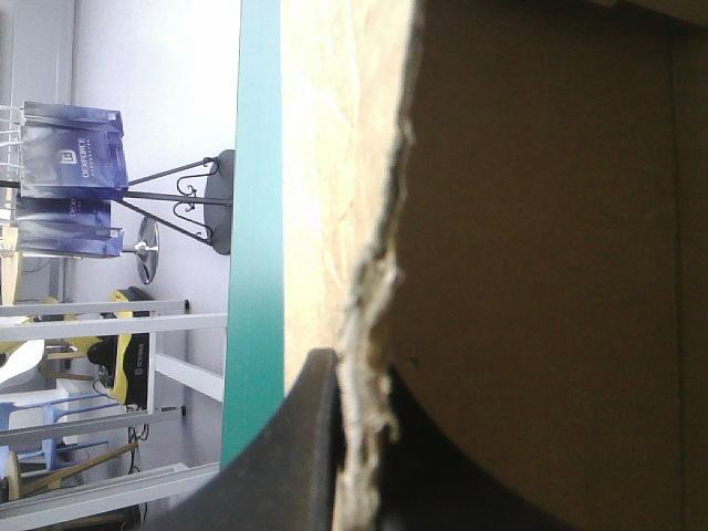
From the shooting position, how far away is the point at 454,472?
0.07 m

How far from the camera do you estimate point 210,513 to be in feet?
0.20

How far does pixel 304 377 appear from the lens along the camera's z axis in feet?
0.32

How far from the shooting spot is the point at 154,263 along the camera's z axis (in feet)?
10.00

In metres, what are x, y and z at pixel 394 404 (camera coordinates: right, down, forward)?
(0.007, 0.027, 0.089)

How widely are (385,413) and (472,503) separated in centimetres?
2.5

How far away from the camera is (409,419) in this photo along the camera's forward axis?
0.09m

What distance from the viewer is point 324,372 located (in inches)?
3.95

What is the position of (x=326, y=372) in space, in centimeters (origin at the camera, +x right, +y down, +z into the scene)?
(-0.4, 2.5, 10.0)

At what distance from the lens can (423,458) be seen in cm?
7.4

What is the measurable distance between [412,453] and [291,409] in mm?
22

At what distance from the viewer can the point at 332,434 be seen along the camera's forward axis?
0.08m

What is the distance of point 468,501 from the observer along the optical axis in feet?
0.21

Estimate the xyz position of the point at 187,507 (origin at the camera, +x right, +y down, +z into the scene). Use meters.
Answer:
(-0.018, 0.030, 0.062)
